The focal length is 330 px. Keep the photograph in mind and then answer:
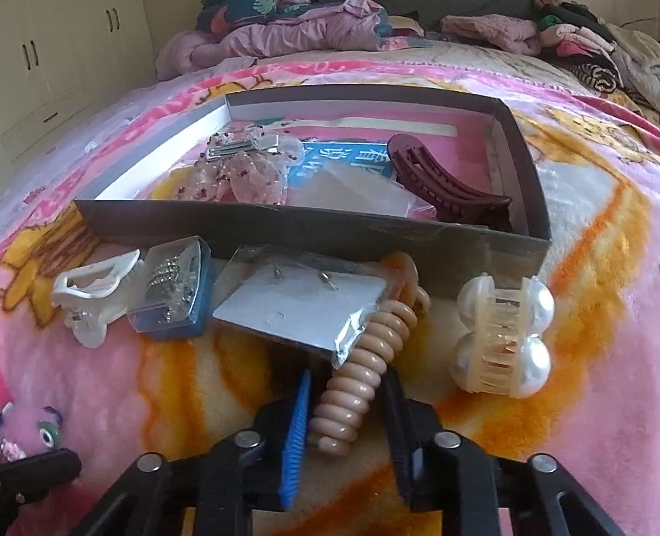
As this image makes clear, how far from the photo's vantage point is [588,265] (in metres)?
0.133

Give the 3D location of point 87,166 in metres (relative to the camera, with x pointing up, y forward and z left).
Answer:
(0.165, 0.380, 0.370)

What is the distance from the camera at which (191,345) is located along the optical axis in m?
0.133

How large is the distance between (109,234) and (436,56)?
996 mm

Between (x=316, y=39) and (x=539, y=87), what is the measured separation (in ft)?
2.965

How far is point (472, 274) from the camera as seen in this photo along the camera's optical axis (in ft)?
0.399

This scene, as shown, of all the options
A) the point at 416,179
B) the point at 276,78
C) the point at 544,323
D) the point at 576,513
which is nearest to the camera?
the point at 576,513

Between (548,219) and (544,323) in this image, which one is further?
(548,219)

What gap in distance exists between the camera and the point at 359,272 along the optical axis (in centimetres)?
12.4

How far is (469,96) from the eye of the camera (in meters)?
0.256

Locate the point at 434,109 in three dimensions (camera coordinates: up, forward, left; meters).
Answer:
(0.154, 0.275, -0.097)

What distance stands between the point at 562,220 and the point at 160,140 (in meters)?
0.334

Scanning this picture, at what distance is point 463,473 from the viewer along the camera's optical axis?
5.7cm

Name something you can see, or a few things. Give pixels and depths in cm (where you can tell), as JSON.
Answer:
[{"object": "open box", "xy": [524, 161], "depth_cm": 15.9}, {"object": "card", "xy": [302, 310], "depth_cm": 11.2}, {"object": "beige spiral hair tie", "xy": [355, 384]}]

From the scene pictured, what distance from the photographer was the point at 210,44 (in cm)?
115.8

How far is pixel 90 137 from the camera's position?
601mm

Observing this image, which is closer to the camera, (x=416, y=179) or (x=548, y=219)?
(x=548, y=219)

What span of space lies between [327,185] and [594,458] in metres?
0.185
